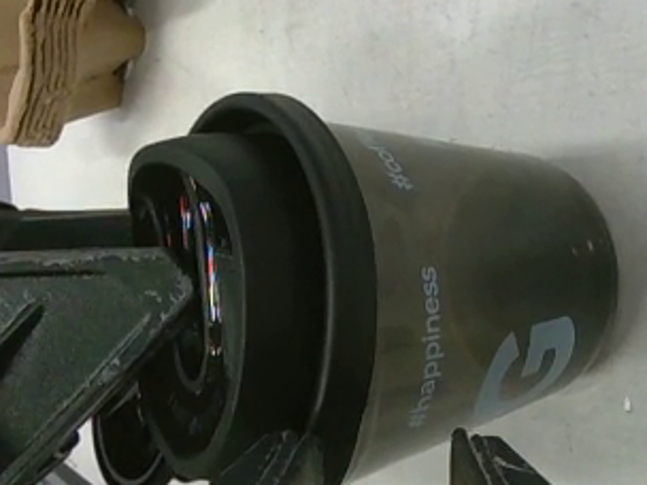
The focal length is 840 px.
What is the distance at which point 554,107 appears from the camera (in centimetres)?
22.6

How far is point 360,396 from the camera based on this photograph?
15.2cm

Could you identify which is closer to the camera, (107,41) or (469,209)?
(469,209)

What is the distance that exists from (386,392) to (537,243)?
5.5 cm

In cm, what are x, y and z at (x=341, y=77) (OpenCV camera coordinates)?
(0.7, -5.9, 30.7)

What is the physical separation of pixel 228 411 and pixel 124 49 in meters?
0.33

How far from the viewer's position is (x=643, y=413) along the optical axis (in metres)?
0.21

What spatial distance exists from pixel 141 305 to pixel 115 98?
317 mm

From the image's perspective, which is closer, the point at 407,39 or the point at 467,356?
the point at 467,356

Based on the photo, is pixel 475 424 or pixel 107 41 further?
pixel 107 41

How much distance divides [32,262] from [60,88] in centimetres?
25.3

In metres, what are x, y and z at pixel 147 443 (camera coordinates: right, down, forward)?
(-0.084, 0.097, 0.401)

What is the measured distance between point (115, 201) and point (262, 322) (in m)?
0.37

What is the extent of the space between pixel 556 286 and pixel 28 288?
116mm

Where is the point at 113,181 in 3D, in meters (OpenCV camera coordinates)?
(-0.120, -0.034, 0.500)

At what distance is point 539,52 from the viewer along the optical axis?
0.23 meters

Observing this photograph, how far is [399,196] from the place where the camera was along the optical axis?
0.16 m

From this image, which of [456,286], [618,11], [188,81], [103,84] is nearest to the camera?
[456,286]

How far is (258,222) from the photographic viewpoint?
0.15m

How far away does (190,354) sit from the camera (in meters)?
0.18

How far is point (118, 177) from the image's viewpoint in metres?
0.49

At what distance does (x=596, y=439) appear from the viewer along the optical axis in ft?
0.72

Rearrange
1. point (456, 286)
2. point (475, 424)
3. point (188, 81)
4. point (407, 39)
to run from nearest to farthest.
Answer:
1. point (456, 286)
2. point (475, 424)
3. point (407, 39)
4. point (188, 81)
